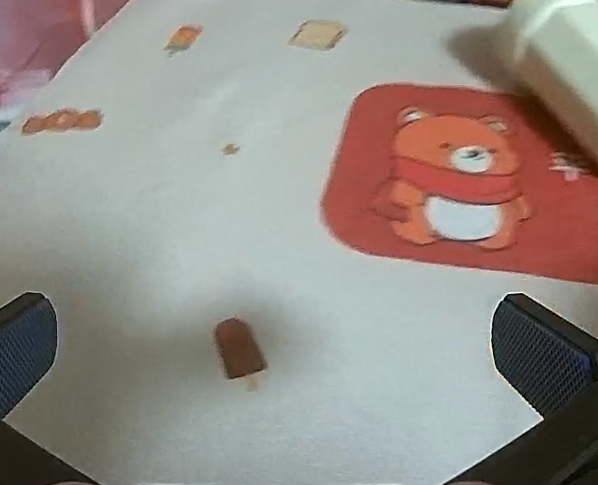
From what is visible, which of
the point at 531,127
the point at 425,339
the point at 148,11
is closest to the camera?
the point at 425,339

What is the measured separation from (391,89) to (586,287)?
21.8 centimetres

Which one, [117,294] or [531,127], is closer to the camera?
[117,294]

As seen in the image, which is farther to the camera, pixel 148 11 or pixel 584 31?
pixel 148 11

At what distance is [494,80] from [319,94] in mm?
138

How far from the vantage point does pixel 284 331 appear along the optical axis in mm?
346

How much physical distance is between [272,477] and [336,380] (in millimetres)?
60

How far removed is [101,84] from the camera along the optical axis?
0.508 m

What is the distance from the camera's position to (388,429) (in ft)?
1.003

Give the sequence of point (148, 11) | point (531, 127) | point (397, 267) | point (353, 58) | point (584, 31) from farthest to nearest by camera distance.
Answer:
point (148, 11)
point (353, 58)
point (531, 127)
point (584, 31)
point (397, 267)

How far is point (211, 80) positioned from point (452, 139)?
190 mm

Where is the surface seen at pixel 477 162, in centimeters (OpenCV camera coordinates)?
(11.7, -5.1, 43.3)

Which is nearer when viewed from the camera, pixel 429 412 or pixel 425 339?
pixel 429 412

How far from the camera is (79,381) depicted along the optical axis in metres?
0.322

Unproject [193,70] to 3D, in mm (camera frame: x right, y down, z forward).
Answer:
(-84, -136, 520)

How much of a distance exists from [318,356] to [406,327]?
49 millimetres

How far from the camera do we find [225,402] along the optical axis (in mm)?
316

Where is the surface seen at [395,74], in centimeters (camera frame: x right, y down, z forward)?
(7.5, -12.8, 50.8)

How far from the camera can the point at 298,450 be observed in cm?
29.9

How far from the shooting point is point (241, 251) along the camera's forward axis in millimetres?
383

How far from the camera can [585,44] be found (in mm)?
401

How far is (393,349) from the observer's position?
1.103 feet

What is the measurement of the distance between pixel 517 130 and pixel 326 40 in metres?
0.184
